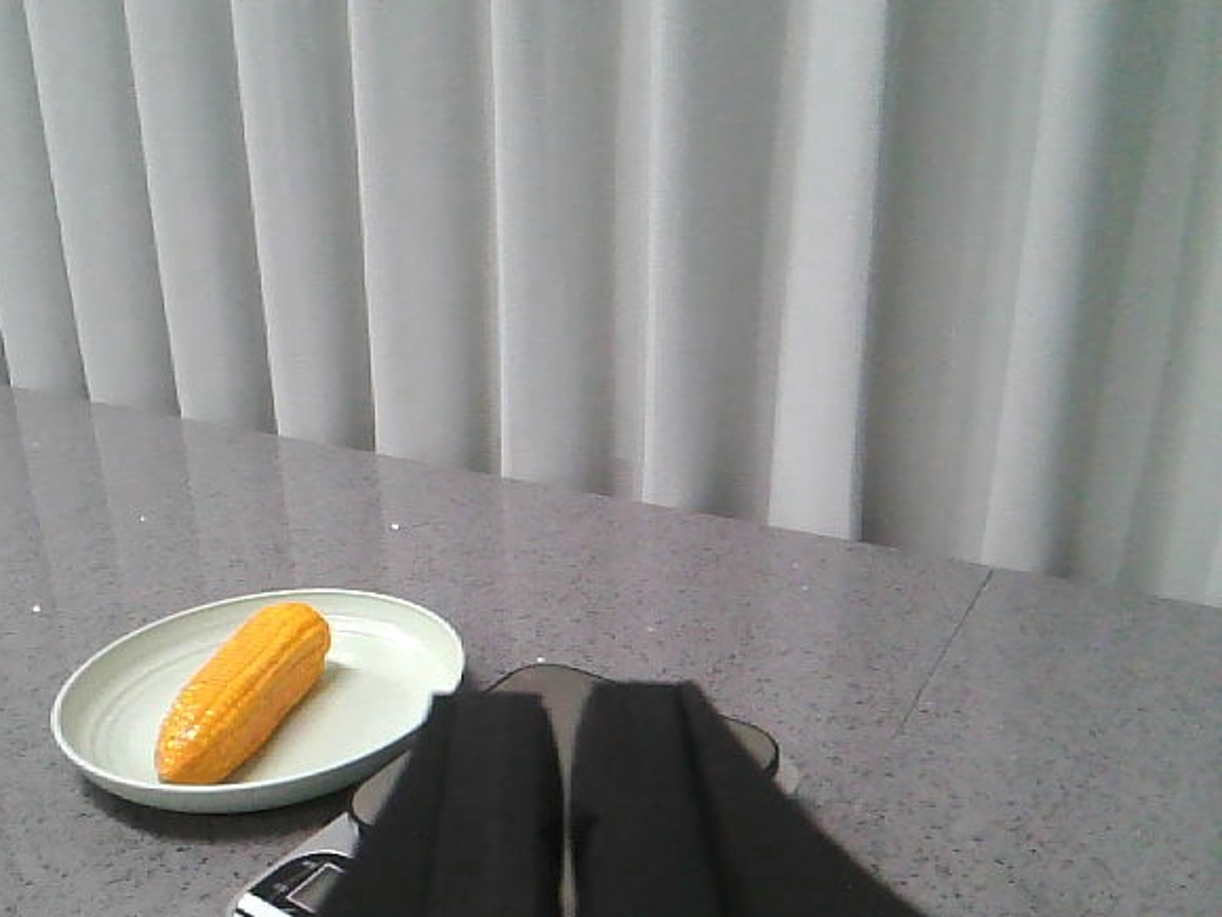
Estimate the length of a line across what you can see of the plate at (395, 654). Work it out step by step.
True size ≈ 19.1 cm
Opposite edges: (57, 742), (462, 661)
Apparent size = √((462 − 57)² + (742 − 661)²) = 413 px
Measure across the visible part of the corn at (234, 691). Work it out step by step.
True size ≈ 4.5 cm
Opposite edges: (206, 665), (275, 730)
Apparent size = √((275 − 206)² + (730 − 665)²) = 95 px
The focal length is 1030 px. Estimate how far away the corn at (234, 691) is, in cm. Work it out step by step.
Distance = focal length × true size / apparent size = 1030 × 4.5 / 95 = 48.8 cm
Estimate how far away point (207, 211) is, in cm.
103.6
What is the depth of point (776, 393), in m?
0.768
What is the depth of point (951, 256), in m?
0.676
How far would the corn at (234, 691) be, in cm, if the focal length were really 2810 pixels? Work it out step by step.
Distance = focal length × true size / apparent size = 2810 × 4.5 / 95 = 133.1 cm
